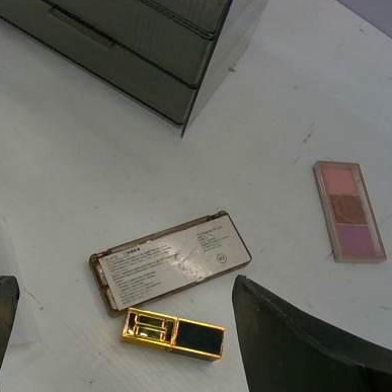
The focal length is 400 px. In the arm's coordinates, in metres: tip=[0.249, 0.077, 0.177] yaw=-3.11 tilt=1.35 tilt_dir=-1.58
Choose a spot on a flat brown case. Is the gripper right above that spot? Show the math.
Flat brown case: pixel (171, 261)
Where the gripper would land: (98, 362)
Gap right in the picture ≈ 0.053 m
Gap up in the picture ≈ 0.078 m
Picture right, in the arm's axes = (cos(yaw), sin(yaw)) = (cos(-3.11), sin(-3.11)) = (-1.000, -0.032)
Picture up, in the arm's axes = (-sin(yaw), cos(yaw)) = (0.032, -1.000)
Move = gap right × picture right + gap up × picture up = 0.053 × (-1.000, -0.032) + 0.078 × (0.032, -1.000) = (-0.051, -0.080) m
Target = tip + move = (0.249, 0.077) + (-0.051, -0.080) = (0.198, -0.003) m
Length of the move = √((-0.051)² + (-0.080)²) = 0.095 m
Lined up (within 0.02 m)? 0.095 ≥ 0.02, so no
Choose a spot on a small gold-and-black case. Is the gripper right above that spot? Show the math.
Small gold-and-black case: pixel (173, 333)
Where the gripper would land: (98, 362)
Gap right in the picture ≈ 0.052 m
Gap up in the picture ≈ 0.018 m
Picture right, in the arm's axes = (cos(yaw), sin(yaw)) = (cos(-3.11), sin(-3.11)) = (-1.000, -0.032)
Picture up, in the arm's axes = (-sin(yaw), cos(yaw)) = (0.032, -1.000)
Move = gap right × picture right + gap up × picture up = 0.052 × (-1.000, -0.032) + 0.018 × (0.032, -1.000) = (-0.051, -0.020) m
Target = tip + move = (0.249, 0.077) + (-0.051, -0.020) = (0.198, 0.057) m
Length of the move = √((-0.051)² + (-0.020)²) = 0.055 m
Lined up (within 0.02 m)? 0.055 ≥ 0.02, so no
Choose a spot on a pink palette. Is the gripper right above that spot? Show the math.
Pink palette: pixel (350, 210)
Where the gripper would land: (98, 362)
Gap right in the picture ≈ 0.230 m
Gap up in the picture ≈ 0.143 m
Picture right, in the arm's axes = (cos(yaw), sin(yaw)) = (cos(-3.11), sin(-3.11)) = (-1.000, -0.032)
Picture up, in the arm's axes = (-sin(yaw), cos(yaw)) = (0.032, -1.000)
Move = gap right × picture right + gap up × picture up = 0.230 × (-1.000, -0.032) + 0.143 × (0.032, -1.000) = (-0.225, -0.150) m
Target = tip + move = (0.249, 0.077) + (-0.225, -0.150) = (0.024, -0.073) m
Length of the move = √((-0.225)² + (-0.150)²) = 0.270 m
Lined up (within 0.02 m)? 0.270 ≥ 0.02, so no
